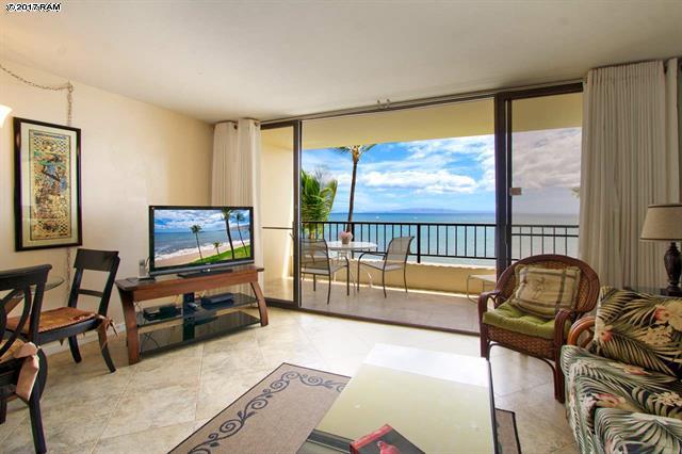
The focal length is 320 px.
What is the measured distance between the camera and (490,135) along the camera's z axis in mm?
4617

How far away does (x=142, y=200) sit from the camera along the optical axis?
3.44m

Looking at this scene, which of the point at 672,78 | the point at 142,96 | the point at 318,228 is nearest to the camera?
the point at 672,78

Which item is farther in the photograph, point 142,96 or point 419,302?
point 419,302

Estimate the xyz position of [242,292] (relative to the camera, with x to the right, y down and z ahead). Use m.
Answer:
(-1.23, 0.81, 4.01)

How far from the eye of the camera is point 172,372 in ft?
7.89

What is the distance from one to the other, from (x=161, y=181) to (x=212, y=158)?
2.57 feet

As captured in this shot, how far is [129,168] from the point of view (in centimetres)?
330

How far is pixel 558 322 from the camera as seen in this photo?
2.04 meters

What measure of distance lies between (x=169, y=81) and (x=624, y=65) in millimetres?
3724

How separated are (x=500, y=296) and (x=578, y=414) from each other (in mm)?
1285

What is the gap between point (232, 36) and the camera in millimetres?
2139

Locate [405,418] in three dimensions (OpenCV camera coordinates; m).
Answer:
(0.26, 0.78, 1.31)

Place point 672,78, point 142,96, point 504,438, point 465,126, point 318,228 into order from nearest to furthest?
point 504,438
point 672,78
point 142,96
point 465,126
point 318,228

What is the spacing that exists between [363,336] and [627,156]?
2.63 meters

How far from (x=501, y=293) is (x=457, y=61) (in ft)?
6.18

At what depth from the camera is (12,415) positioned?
6.20 feet

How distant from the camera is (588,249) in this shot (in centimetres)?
260

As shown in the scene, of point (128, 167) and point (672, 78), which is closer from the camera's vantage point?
point (672, 78)

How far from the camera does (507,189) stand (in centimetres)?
295

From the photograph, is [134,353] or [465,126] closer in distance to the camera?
[134,353]

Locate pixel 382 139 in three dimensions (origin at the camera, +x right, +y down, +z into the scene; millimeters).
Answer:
(631, -1352, 4957)

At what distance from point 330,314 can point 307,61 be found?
2610 mm
